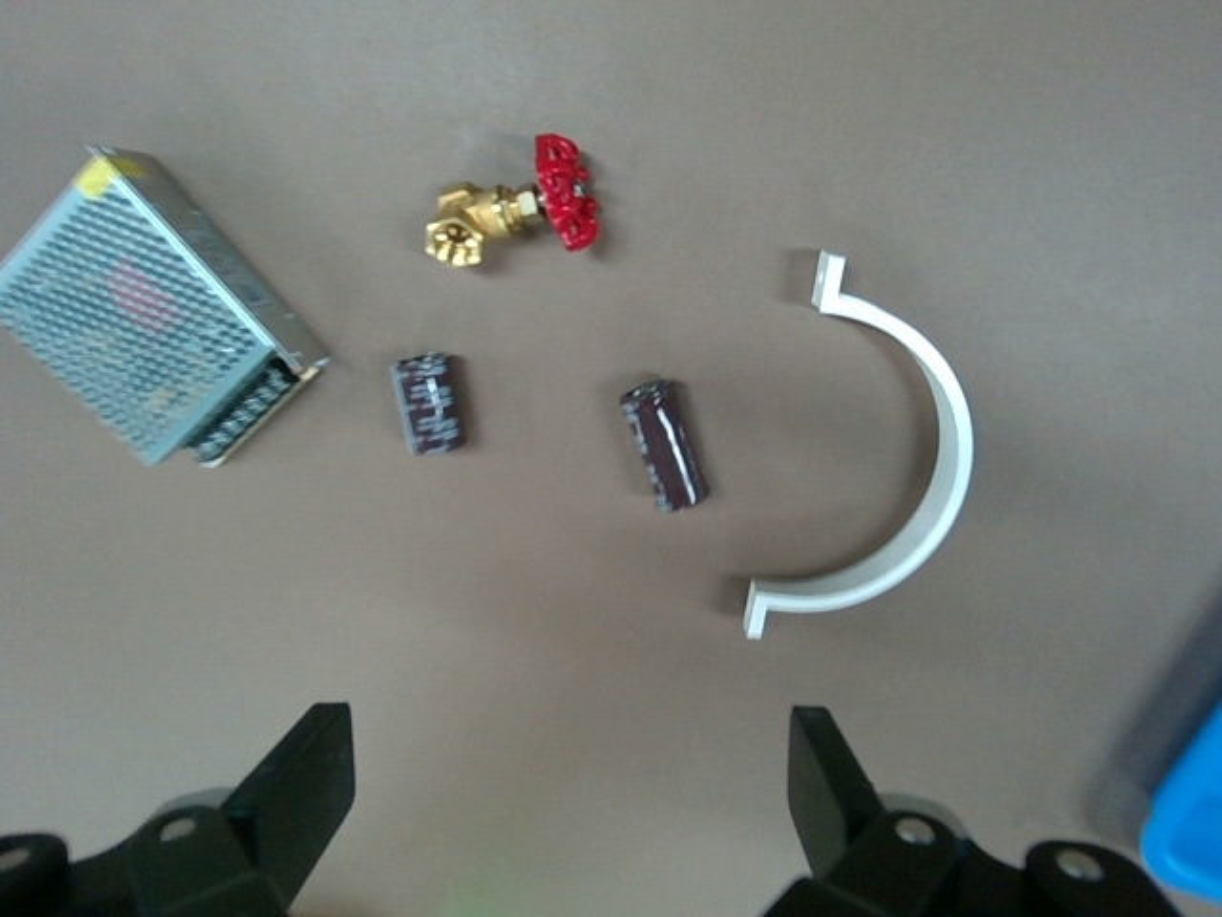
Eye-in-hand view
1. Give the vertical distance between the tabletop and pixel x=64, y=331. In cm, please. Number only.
3.0
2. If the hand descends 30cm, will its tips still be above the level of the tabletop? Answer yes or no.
No.
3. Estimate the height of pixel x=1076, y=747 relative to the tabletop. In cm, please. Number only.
0.0
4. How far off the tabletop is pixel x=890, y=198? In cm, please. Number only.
0.0
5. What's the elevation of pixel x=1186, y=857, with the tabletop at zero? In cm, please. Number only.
2.2
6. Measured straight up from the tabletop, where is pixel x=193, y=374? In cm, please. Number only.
3.0
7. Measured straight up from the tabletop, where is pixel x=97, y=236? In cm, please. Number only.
3.5
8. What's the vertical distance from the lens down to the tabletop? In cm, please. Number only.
37.4
